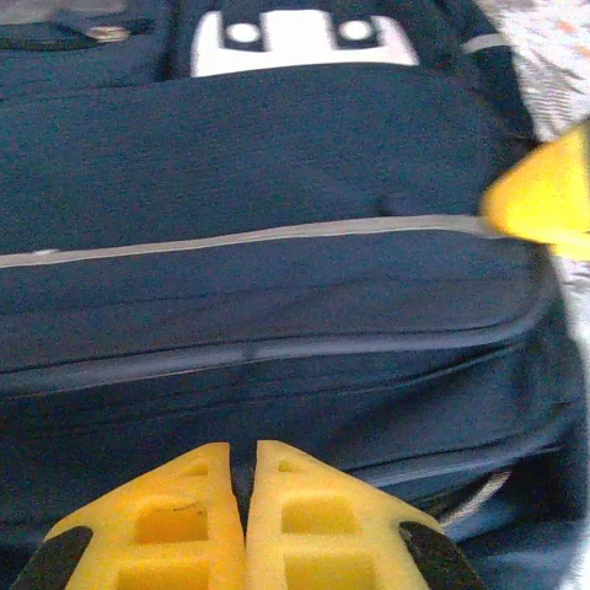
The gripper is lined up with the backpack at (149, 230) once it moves 3.4 cm left and 1.6 cm up.
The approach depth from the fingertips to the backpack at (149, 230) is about 10.1 cm.
